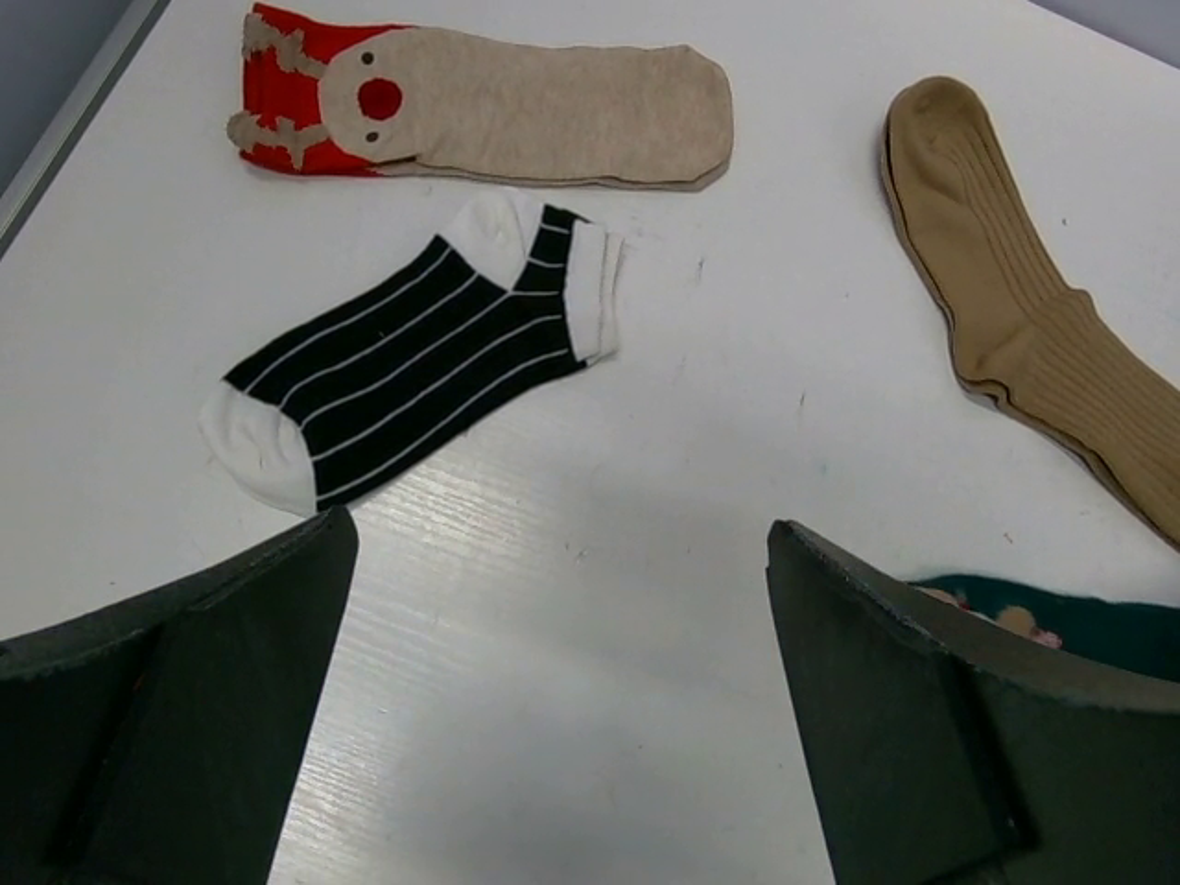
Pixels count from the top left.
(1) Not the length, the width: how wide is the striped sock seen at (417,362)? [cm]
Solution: 8.0 centimetres
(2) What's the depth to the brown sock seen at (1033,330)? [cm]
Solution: 38.2 centimetres
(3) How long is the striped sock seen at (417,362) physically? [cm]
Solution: 20.9 centimetres
